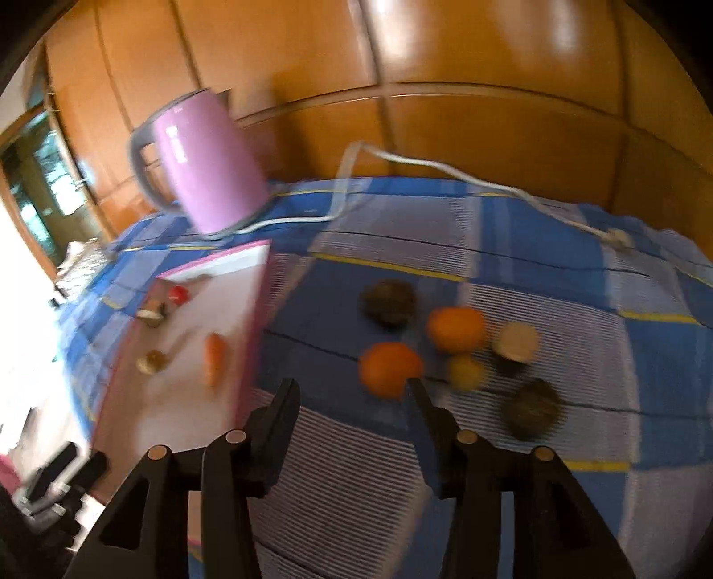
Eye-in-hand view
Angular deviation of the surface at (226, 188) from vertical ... 7 degrees
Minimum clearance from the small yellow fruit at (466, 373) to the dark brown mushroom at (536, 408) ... 2 cm
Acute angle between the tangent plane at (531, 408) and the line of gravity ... 77 degrees
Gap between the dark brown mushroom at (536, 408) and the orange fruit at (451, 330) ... 4 cm
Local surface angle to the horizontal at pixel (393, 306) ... 26 degrees
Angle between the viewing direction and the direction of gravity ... 45 degrees
